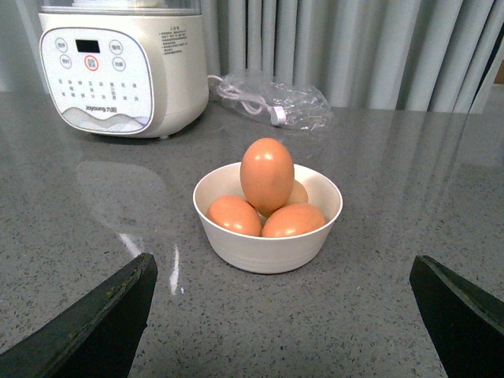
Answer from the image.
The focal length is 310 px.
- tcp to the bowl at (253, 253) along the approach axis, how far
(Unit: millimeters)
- Depth-wise, along the approach, the bowl at (253, 253) lies in front of the fingers by 92 mm.
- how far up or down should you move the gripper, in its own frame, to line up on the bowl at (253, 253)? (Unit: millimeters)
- The TCP, moving up or down in the tool frame to center on the bowl at (253, 253), needs to go 76 mm down.
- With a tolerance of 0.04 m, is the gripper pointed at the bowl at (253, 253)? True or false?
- false
